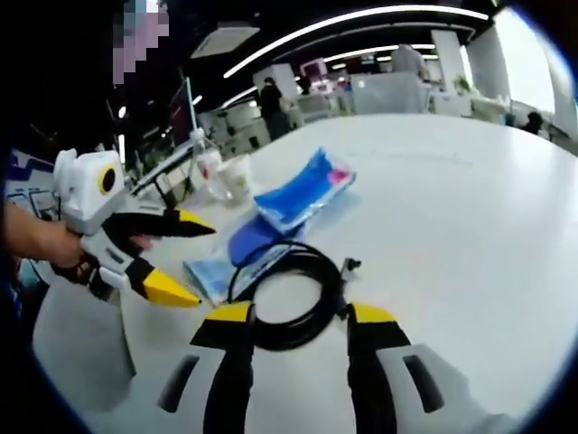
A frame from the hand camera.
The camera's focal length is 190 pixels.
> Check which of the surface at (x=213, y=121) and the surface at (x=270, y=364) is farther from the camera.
The surface at (x=213, y=121) is the more distant one.
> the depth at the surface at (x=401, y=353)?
I'd estimate 46 mm.
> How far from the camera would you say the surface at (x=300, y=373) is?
That's 110 mm.
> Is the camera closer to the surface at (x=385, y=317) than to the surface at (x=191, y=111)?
Yep.
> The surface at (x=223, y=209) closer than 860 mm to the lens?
Yep.
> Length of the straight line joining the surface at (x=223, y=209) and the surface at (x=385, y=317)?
372 mm or so.
